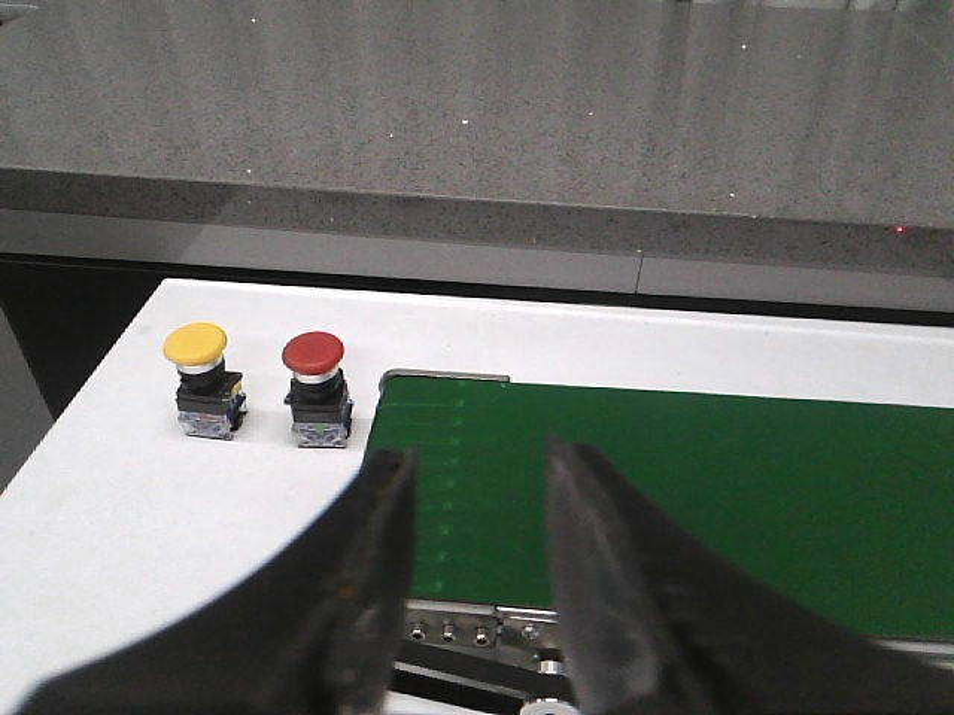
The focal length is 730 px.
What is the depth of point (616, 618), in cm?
9.2
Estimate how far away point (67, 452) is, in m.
0.497
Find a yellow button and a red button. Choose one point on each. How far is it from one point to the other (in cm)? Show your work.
Yellow button: pixel (197, 343), depth ≈ 47.2 cm
Red button: pixel (313, 353), depth ≈ 46.7 cm
Offset in the image plane ≈ 7.5 cm
Depth offset = 47.2 − 46.7 = 0.5 cm
Total distance = √(offset in the image plane² + depth offset²) = √(7.5² + 0.5²) = 7.5 cm
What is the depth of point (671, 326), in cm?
61.6
